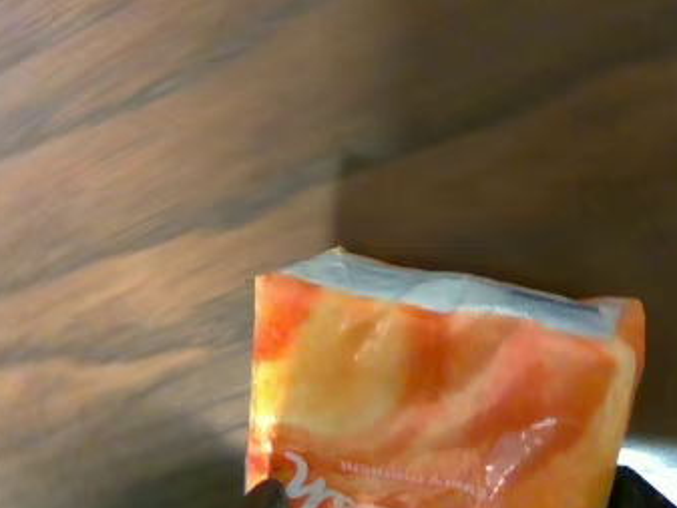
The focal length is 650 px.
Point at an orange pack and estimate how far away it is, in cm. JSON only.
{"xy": [444, 392], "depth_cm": 8.9}
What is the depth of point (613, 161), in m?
0.10
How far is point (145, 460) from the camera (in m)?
0.13
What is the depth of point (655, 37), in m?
0.10
